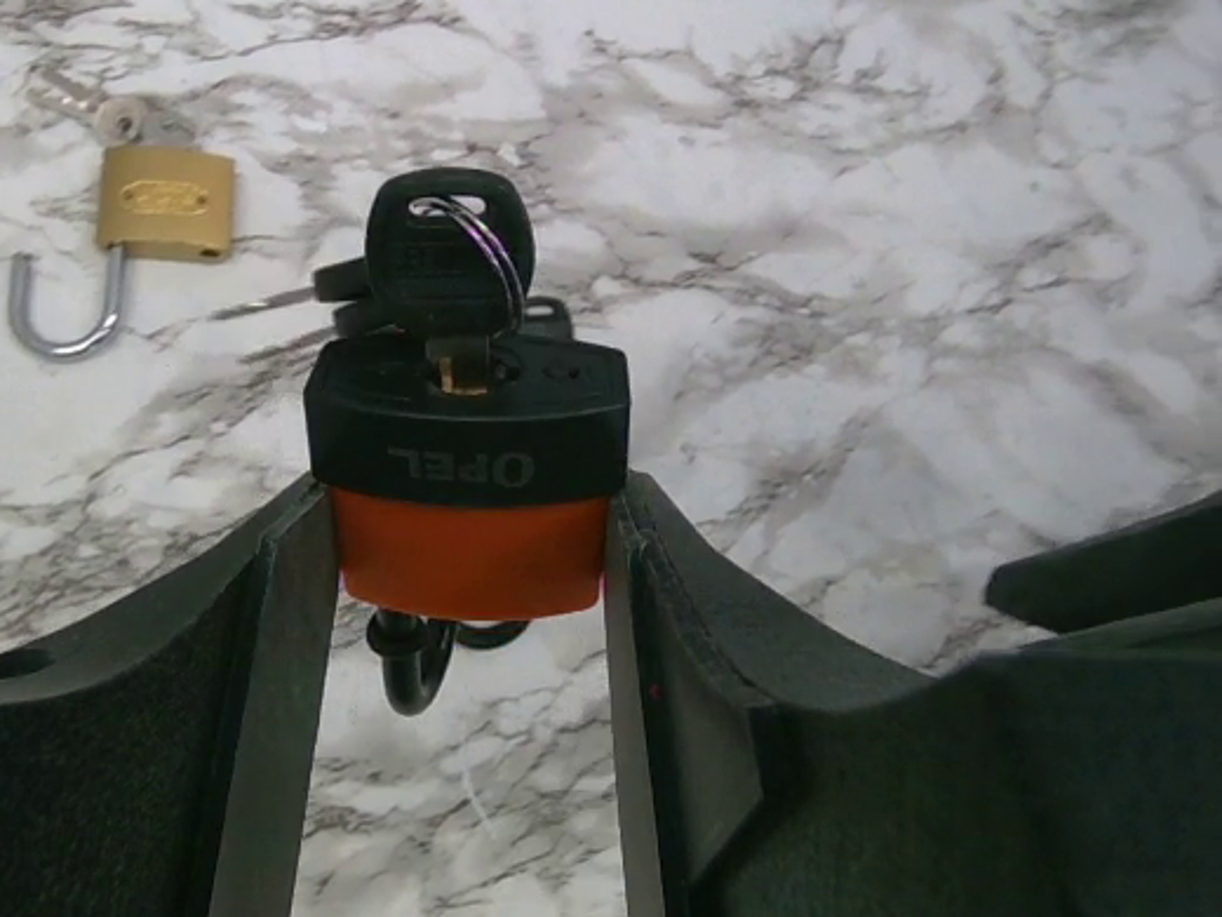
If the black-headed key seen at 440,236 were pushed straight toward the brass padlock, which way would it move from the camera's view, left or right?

Left.

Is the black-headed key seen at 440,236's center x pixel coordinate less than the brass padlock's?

No.

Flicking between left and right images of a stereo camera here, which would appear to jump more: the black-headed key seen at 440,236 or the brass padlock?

The black-headed key.

